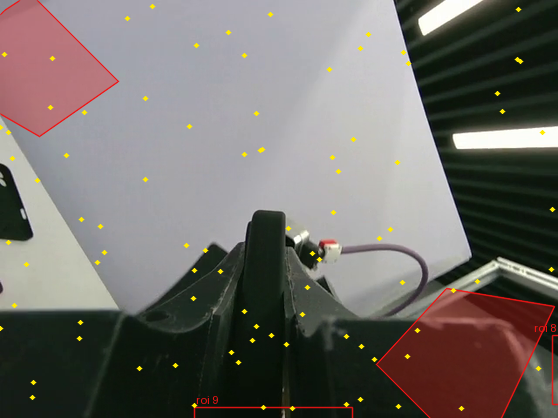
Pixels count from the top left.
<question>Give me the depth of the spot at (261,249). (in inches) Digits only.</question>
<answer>4.4</answer>
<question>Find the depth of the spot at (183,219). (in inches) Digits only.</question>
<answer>32.9</answer>
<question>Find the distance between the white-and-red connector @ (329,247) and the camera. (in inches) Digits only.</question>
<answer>13.1</answer>
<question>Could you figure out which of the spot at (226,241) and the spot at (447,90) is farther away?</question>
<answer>spot at (447,90)</answer>
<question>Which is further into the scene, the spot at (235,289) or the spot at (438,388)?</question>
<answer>spot at (235,289)</answer>
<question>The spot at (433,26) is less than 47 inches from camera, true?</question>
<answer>nope</answer>
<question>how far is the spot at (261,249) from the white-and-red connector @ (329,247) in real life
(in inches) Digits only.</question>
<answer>9.0</answer>
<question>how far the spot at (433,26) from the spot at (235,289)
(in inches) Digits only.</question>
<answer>111.2</answer>
